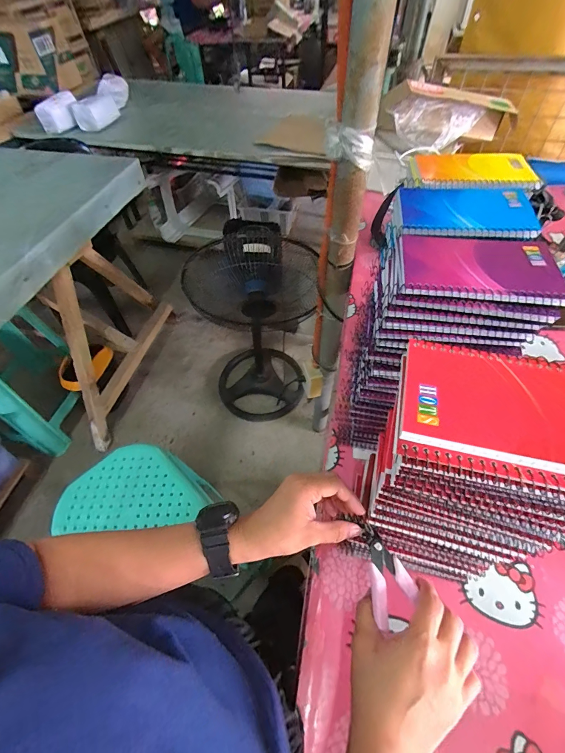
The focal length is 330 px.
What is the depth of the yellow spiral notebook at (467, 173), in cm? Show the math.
Edge pixels: (408, 167), (535, 172)
Physical size: about 15.6 cm
Size in the image = sqrt((535 - 408)^2 + (172 - 167)^2) = 127 px
Depth = focal length * physical size / size in the image = 330 * 15.6 / 127 = 40.5 cm
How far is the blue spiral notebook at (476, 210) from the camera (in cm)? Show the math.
Edge pixels: (393, 209), (536, 215)
Physical size: about 15.3 cm
Size in the image = sqrt((536 - 393)^2 + (215 - 209)^2) = 143 px
Depth = focal length * physical size / size in the image = 330 * 15.3 / 143 = 35.3 cm
